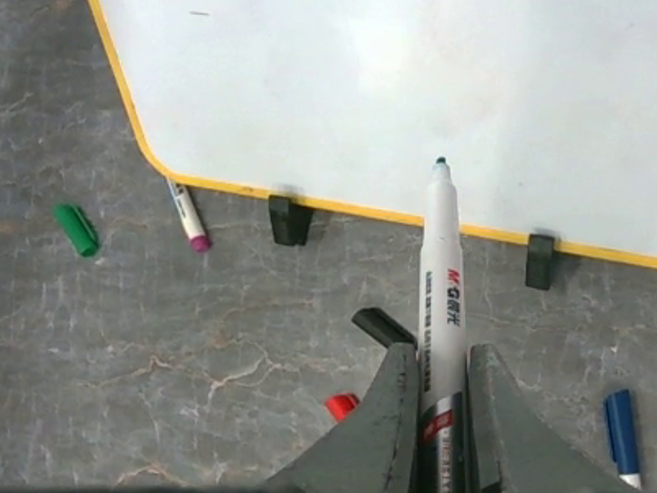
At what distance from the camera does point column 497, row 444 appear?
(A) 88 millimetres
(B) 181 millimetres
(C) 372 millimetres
A
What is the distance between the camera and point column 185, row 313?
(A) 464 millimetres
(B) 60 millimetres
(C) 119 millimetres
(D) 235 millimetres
A
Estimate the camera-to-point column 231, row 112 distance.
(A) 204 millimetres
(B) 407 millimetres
B
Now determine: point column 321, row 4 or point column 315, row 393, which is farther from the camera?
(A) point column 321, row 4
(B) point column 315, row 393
B
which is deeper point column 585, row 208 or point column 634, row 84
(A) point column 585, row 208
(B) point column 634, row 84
A
